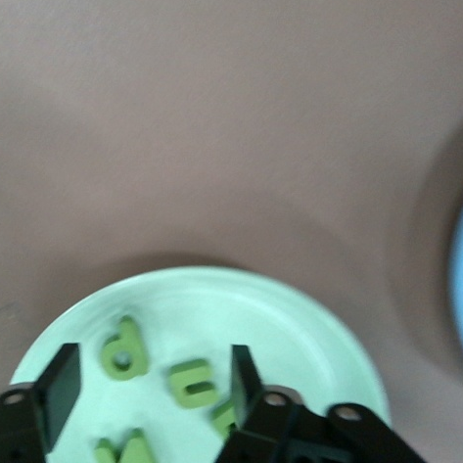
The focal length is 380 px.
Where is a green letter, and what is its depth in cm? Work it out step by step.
Pixel: (123, 354)
Endpoints: (101, 356), (142, 343)
Span in pixels = √((142 - 101)² + (356 - 343)²) = 43 px
Actual span ≈ 2.2 cm
Depth = focal length × actual span / span in pixels = 380 × 2.2 / 43 = 19.4 cm
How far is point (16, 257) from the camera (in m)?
0.200
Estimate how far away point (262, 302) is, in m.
0.190
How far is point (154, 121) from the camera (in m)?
0.189
